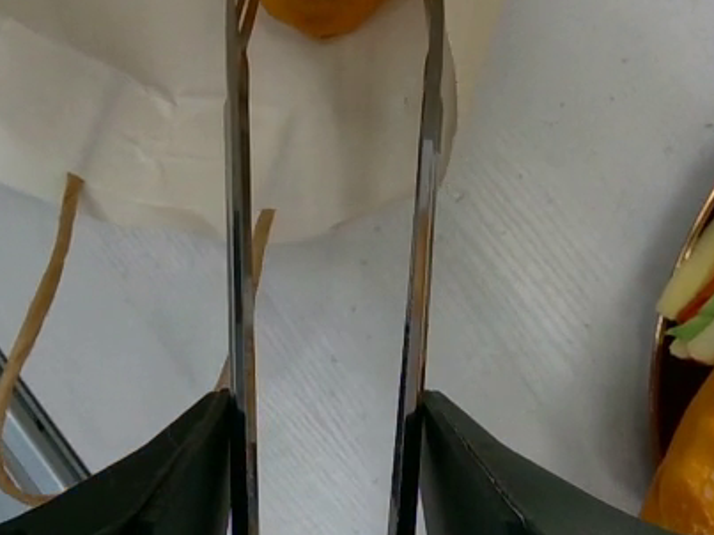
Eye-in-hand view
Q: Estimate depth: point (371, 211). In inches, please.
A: 12.0 in.
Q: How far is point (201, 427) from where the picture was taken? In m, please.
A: 0.117 m.
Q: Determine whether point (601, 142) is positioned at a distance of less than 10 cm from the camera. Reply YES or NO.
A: NO.
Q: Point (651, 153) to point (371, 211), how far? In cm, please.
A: 11.9 cm.
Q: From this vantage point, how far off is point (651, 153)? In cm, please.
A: 29.7 cm.
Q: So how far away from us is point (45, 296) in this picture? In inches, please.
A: 12.4 in.
